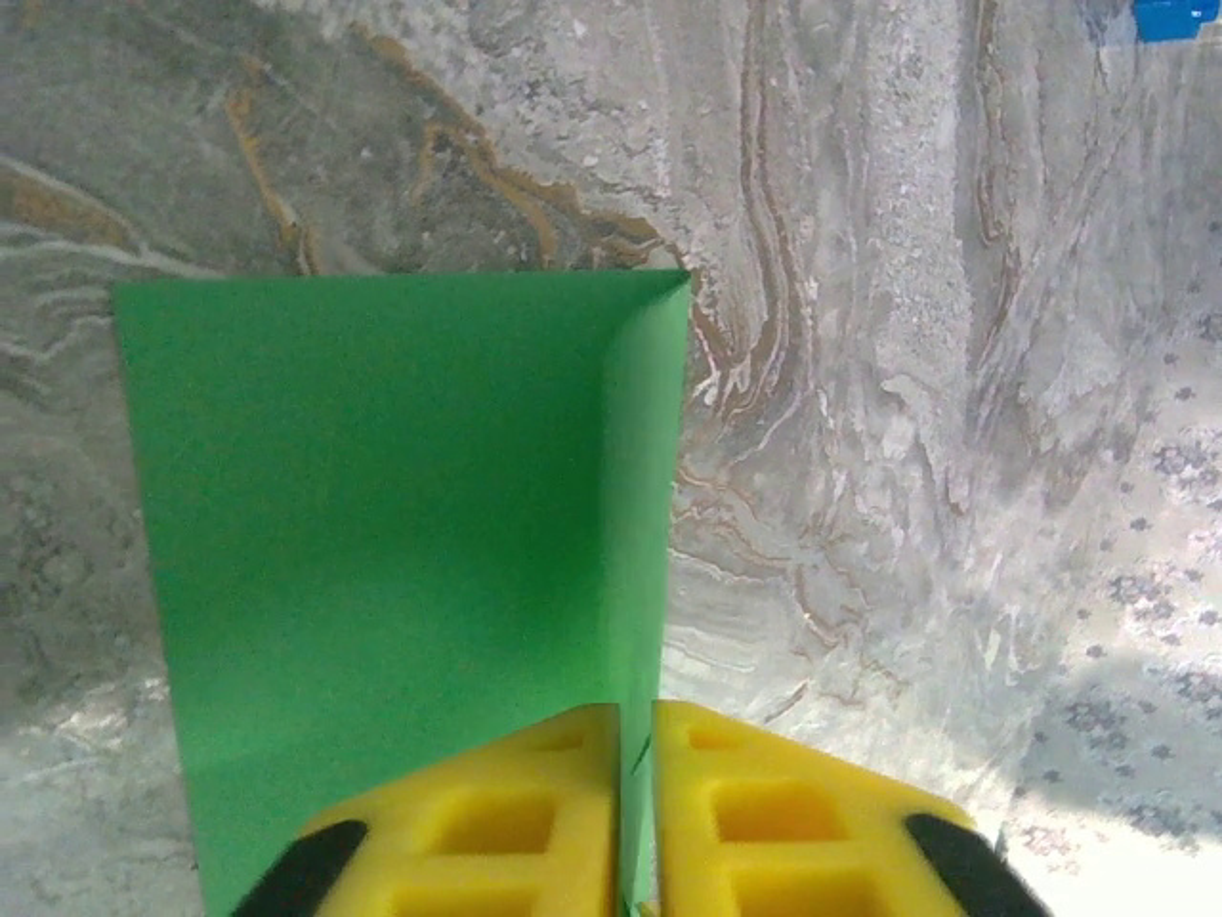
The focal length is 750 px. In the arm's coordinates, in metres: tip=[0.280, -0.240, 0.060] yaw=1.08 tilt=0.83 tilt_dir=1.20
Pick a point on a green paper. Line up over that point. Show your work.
Green paper: at (405, 476)
Spot straight below the gripper: (450, 625)
Gap right in the picture: about -0.005 m
Gap up in the picture: about 0.026 m
Picture right, in the arm's axes = (cos(yaw), sin(yaw)) = (cos(1.08), sin(1.08)) = (0.471, 0.882)
Picture up, in the arm's axes = (-sin(yaw), cos(yaw)) = (-0.882, 0.471)
Move = gap right * picture right + gap up * picture up = -0.005 * (0.471, 0.882) + 0.026 * (-0.882, 0.471) = (-0.025, 0.008) m
New position = tip + move = (0.280, -0.240) + (-0.025, 0.008) = (0.255, -0.232) m
Distance to move = sqrt((-0.025)^2 + 0.008^2) = 0.026 m
Lined up before the move (within 0.02 m)? 0.026 >= 0.02, so no
